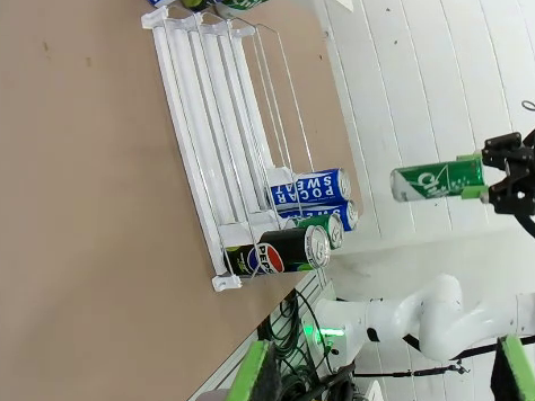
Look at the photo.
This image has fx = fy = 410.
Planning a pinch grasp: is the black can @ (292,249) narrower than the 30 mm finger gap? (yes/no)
No
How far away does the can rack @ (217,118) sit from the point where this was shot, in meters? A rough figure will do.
The can rack @ (217,118) sits about 0.57 m away.
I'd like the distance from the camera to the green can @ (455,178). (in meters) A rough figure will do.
Its depth is about 0.54 m.
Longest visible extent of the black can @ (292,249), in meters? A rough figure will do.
My estimate is 0.14 m.
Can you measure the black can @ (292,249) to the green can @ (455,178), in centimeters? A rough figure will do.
Around 24 cm.
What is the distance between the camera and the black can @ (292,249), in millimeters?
I'd estimate 489 mm.
